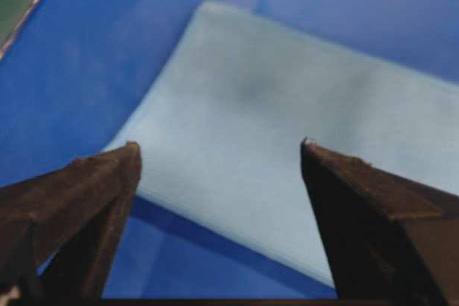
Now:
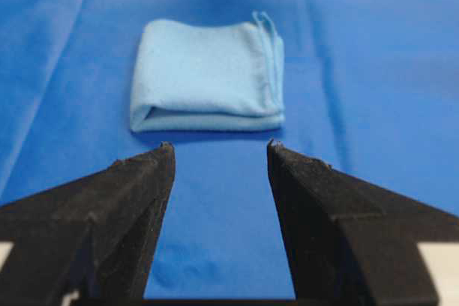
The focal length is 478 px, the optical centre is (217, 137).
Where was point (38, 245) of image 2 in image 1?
on the gripper
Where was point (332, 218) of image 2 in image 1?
on the gripper
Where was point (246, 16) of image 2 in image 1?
out of view
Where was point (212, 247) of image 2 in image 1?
out of view
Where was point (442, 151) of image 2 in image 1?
out of view
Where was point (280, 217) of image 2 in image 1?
on the gripper
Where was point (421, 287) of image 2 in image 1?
on the gripper
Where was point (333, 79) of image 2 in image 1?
out of view
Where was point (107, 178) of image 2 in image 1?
on the gripper
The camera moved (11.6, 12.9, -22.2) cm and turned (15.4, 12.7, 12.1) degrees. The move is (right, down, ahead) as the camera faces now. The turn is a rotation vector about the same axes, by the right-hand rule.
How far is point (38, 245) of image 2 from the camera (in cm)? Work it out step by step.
Same point in image 1: it moves with the camera, so can't triangulate
Depth ~ 8.9 cm
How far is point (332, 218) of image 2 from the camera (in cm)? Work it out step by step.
Same point in image 1: it moves with the camera, so can't triangulate
Depth ~ 9.5 cm
